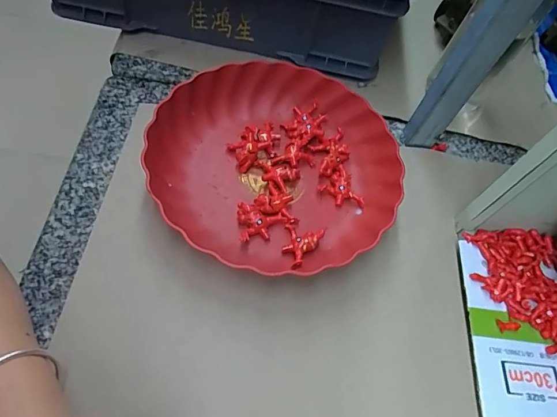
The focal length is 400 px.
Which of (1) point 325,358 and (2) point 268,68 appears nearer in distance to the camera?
(1) point 325,358

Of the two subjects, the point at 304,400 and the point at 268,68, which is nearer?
the point at 304,400

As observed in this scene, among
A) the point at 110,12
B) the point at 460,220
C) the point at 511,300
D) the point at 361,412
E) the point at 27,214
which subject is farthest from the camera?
the point at 27,214

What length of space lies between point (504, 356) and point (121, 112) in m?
0.46

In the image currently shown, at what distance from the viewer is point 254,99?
47.9cm

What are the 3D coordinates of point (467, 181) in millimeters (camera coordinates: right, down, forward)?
(223, -32, 473)

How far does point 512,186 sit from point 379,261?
0.442 feet

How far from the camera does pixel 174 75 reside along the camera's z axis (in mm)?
496

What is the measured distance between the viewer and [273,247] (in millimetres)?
386

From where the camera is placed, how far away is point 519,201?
14.36 inches

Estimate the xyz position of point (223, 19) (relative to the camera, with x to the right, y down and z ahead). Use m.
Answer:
(-0.068, -0.234, 0.497)

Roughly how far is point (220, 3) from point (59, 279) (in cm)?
34.8

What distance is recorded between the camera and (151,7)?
49.4 cm

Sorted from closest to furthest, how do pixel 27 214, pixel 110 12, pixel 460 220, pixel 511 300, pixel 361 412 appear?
pixel 361 412
pixel 511 300
pixel 460 220
pixel 110 12
pixel 27 214

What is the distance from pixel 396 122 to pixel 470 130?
97 mm

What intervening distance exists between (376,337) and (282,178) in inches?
7.09

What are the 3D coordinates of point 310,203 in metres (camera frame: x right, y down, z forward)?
(0.034, -0.006, 0.425)

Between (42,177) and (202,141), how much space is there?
1200mm

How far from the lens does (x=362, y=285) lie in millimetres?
387

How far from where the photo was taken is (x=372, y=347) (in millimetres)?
356

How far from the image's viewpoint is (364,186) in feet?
1.42

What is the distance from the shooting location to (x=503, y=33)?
347 millimetres

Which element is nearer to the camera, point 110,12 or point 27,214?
point 110,12
